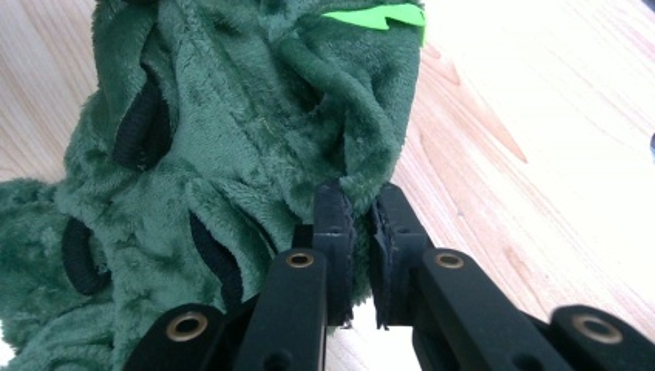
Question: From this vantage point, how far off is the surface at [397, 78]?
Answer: 4.1 in

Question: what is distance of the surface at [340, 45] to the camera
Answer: 4.2 in

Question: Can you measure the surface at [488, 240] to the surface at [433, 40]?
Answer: 5.9 in

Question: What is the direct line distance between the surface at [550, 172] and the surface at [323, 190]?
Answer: 8.1 in

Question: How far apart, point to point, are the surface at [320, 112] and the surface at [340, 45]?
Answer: 0.9 in

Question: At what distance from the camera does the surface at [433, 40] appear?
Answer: 9.9 in

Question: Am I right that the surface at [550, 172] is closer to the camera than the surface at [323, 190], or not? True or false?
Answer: False

